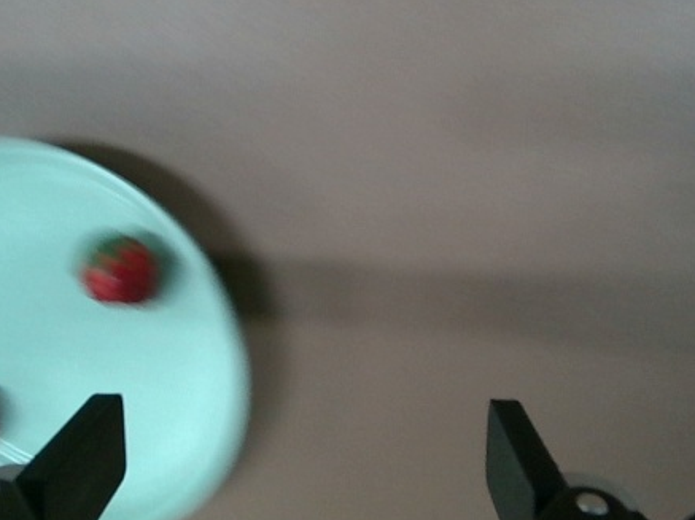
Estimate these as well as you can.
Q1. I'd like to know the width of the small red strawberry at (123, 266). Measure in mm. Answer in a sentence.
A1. In reality, the small red strawberry at (123, 266) is 32 mm wide.

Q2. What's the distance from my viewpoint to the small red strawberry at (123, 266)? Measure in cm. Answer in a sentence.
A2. Along the camera's viewing axis, the small red strawberry at (123, 266) is 26.1 cm out.

